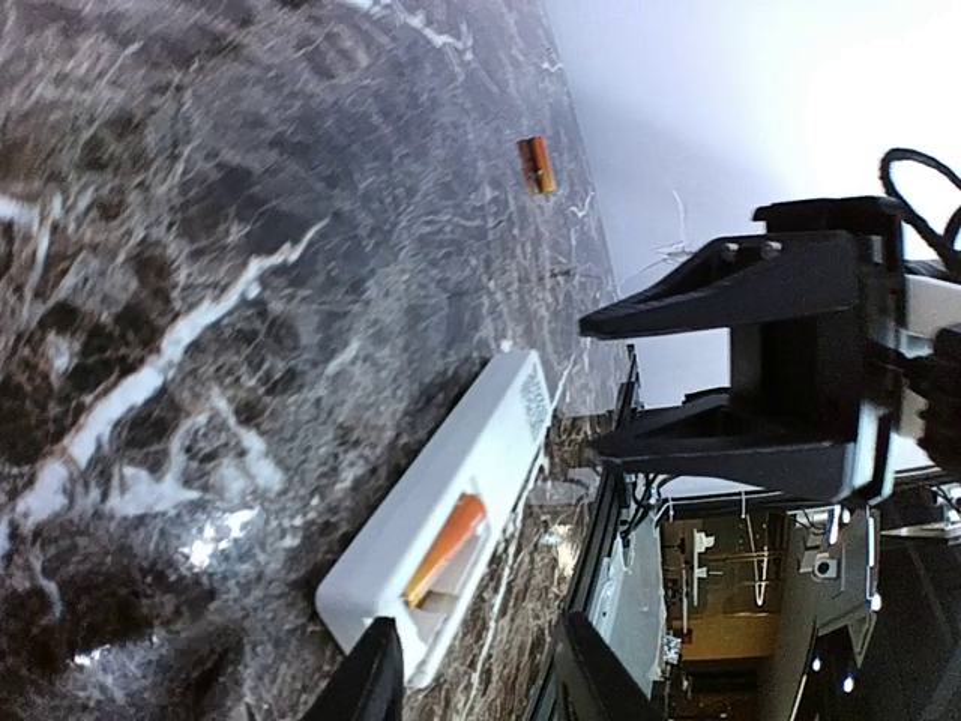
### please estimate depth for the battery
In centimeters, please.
13.2 centimeters

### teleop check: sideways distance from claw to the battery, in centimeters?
0.8 centimeters to the left

